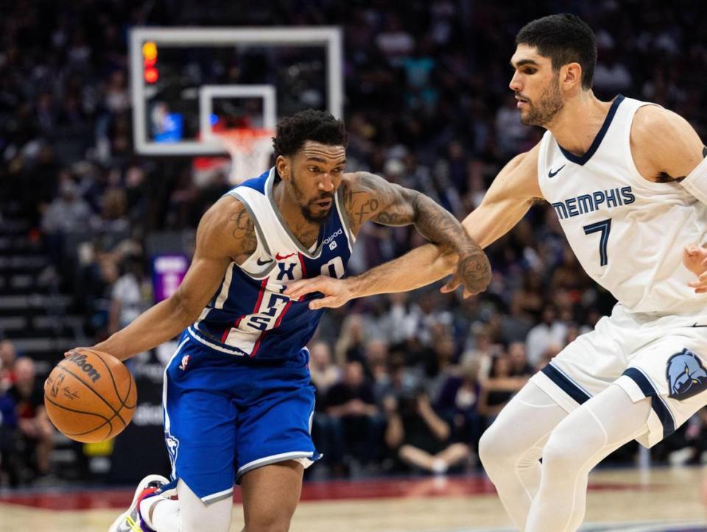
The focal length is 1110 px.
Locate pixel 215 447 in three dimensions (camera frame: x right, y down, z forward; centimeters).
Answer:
(-63, 83, 505)

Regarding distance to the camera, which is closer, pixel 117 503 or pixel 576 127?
pixel 576 127

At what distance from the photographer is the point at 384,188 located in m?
5.40

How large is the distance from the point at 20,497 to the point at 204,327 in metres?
6.77

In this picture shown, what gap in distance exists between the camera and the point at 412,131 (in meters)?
18.3

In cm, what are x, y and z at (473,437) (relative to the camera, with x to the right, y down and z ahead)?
(142, 204, 1316)

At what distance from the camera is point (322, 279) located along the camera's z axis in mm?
4945

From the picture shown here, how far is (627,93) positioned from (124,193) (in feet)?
29.0

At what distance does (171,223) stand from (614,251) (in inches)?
421

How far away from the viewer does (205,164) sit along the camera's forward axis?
47.9 feet

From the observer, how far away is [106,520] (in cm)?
917

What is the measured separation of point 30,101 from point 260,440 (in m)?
14.1

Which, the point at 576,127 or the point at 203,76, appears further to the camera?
the point at 203,76

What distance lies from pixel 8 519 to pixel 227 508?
4.93 meters

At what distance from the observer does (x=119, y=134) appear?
57.2 ft

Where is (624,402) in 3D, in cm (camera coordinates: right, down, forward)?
(113, 57, 461)

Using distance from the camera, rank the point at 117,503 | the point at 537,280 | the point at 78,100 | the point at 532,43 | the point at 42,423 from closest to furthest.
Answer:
the point at 532,43, the point at 117,503, the point at 42,423, the point at 537,280, the point at 78,100

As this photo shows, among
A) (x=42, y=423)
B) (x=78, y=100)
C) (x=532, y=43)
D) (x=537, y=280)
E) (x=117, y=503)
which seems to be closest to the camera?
(x=532, y=43)

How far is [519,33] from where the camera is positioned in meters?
5.18

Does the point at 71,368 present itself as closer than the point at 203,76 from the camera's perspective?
Yes

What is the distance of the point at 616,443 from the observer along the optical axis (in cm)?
461

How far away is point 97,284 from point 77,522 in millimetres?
6085

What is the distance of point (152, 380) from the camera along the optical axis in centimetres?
1216
